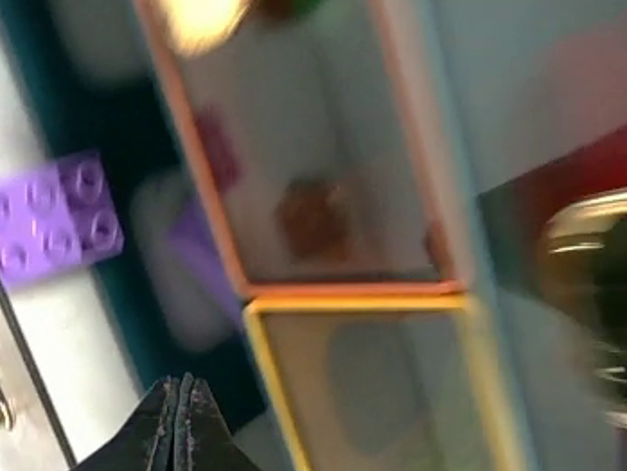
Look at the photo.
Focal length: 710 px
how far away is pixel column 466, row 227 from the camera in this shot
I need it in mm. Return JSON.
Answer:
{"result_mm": 135}
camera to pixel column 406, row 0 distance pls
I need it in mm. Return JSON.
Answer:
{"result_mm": 129}
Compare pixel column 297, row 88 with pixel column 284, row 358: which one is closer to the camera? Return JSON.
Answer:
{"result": "pixel column 297, row 88"}
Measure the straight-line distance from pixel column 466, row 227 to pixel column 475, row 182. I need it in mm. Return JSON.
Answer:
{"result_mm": 9}
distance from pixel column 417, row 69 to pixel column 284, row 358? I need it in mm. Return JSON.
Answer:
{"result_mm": 85}
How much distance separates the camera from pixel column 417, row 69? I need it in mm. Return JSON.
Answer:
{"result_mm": 131}
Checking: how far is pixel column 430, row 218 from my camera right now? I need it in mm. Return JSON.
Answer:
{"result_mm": 140}
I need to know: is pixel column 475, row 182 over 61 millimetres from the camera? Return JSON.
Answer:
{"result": true}
